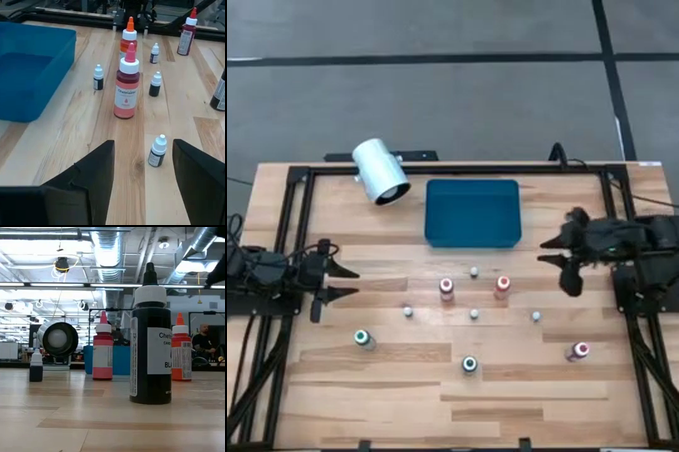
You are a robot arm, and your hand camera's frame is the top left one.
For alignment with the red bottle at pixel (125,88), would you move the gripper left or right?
left

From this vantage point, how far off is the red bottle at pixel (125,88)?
30.1 centimetres

